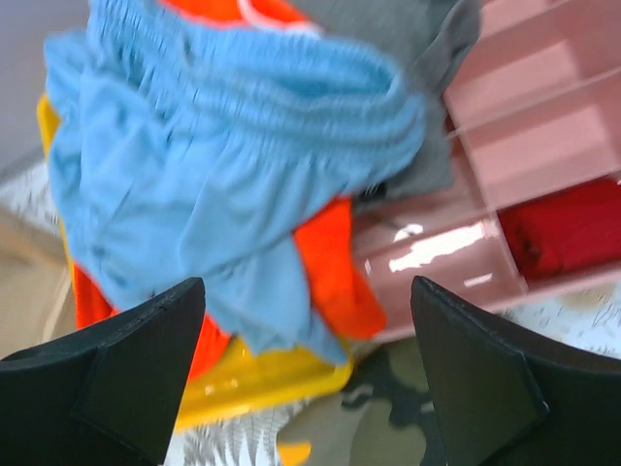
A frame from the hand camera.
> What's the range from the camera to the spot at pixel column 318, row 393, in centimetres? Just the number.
29.5
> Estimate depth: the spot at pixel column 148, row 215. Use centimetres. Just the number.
28.0
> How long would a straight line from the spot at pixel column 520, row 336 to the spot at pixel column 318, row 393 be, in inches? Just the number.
9.2
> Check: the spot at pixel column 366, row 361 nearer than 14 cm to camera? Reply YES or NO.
NO
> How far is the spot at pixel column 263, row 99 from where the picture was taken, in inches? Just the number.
8.6
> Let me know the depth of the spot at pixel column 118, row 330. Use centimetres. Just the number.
9.1
